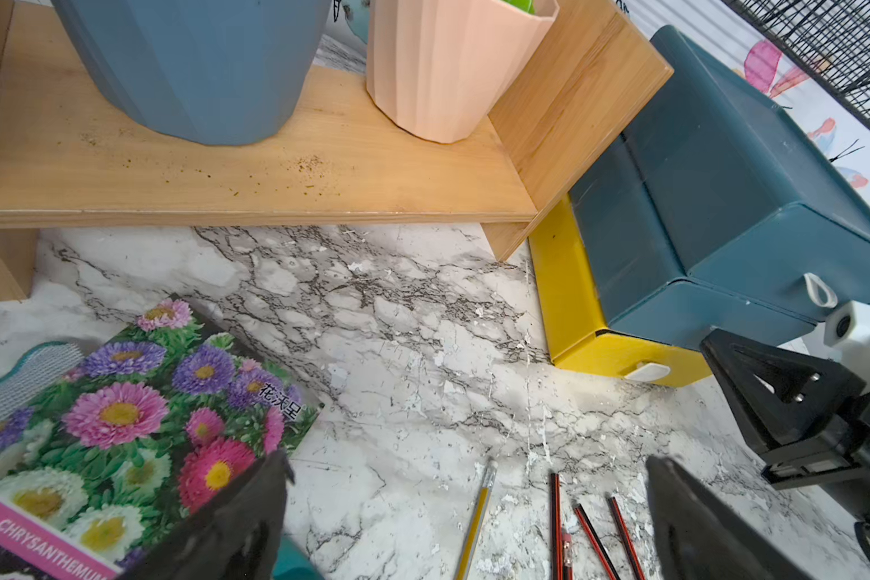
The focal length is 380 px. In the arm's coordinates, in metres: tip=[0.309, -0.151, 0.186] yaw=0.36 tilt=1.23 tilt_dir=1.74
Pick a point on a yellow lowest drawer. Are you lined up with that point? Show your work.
Yellow lowest drawer: pixel (578, 296)
Going straight down, the gripper lands at: (314, 551)
Offset right in the picture ≈ 0.168 m
Offset up in the picture ≈ 0.172 m
Picture right, in the arm's axes = (cos(yaw), sin(yaw)) = (cos(0.36), sin(0.36)) = (0.936, 0.352)
Picture up, in the arm's axes = (-sin(yaw), cos(yaw)) = (-0.352, 0.936)
Move = offset right × picture right + offset up × picture up = 0.168 × (0.936, 0.352) + 0.172 × (-0.352, 0.936) = (0.097, 0.220) m
New position = tip + move = (0.309, -0.151) + (0.097, 0.220) = (0.406, 0.069) m
Length of the move = √(0.097² + 0.220²) = 0.240 m
Lined up (within 0.02 m)? 0.240 ≥ 0.02, so no
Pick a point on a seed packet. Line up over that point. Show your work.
Seed packet: pixel (112, 431)
Going straight down, the gripper lands at: (314, 551)
Offset right in the picture ≈ -0.109 m
Offset up in the picture ≈ 0.039 m
Picture right, in the arm's axes = (cos(yaw), sin(yaw)) = (cos(0.36), sin(0.36)) = (0.936, 0.352)
Picture up, in the arm's axes = (-sin(yaw), cos(yaw)) = (-0.352, 0.936)
Move = offset right × picture right + offset up × picture up = -0.109 × (0.936, 0.352) + 0.039 × (-0.352, 0.936) = (-0.116, -0.002) m
New position = tip + move = (0.309, -0.151) + (-0.116, -0.002) = (0.193, -0.153) m
Length of the move = √((-0.116)² + (-0.002)²) = 0.116 m
Lined up already (within 0.02 m)? 0.116 ≥ 0.02, so no
